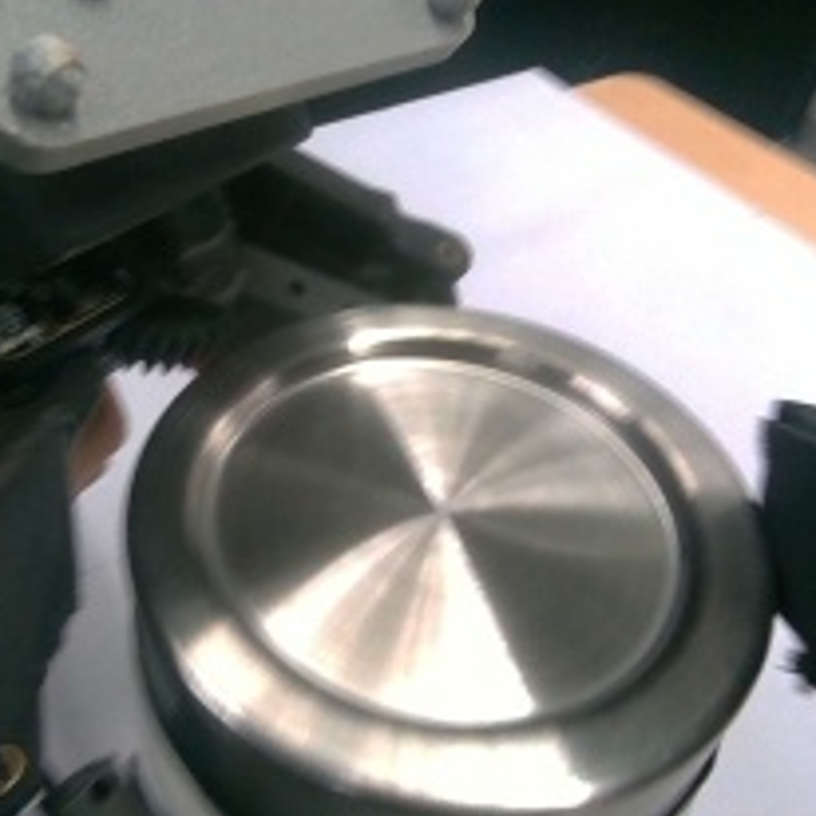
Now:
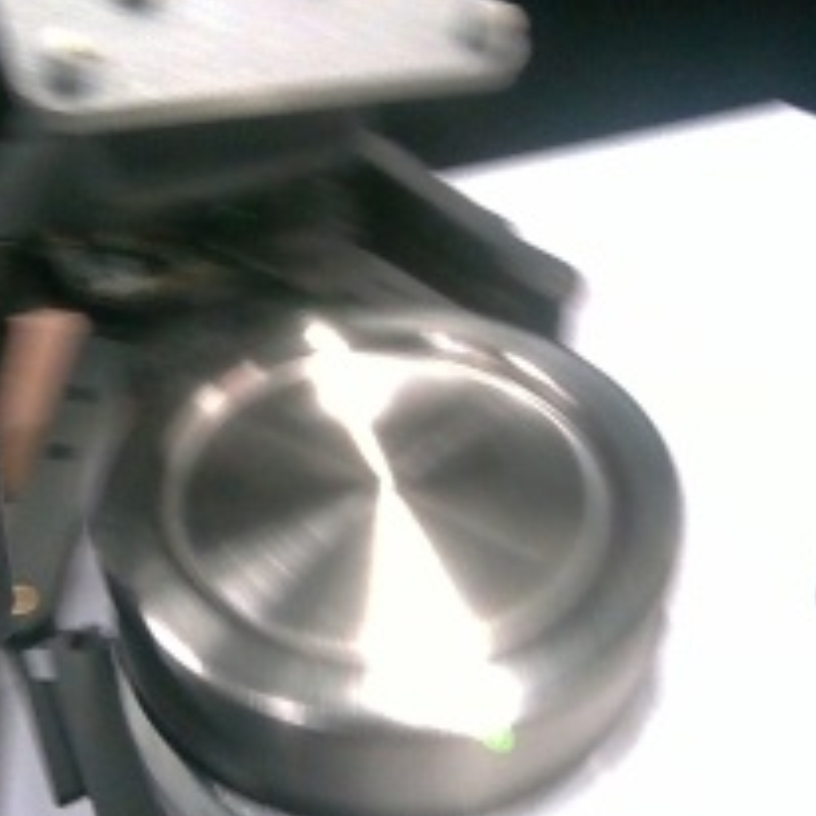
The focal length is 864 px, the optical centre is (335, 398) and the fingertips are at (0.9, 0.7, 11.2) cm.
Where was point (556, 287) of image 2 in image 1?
[451, 260]
